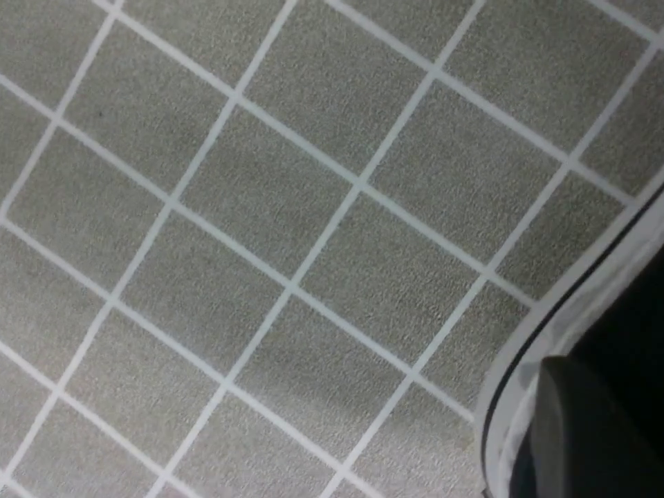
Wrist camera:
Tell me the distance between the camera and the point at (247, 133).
20.0 centimeters
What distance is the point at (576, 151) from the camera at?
18.0 centimeters
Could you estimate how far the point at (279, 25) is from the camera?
19.5 centimeters
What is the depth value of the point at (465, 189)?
18.8 centimeters
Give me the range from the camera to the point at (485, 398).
19.3 centimeters
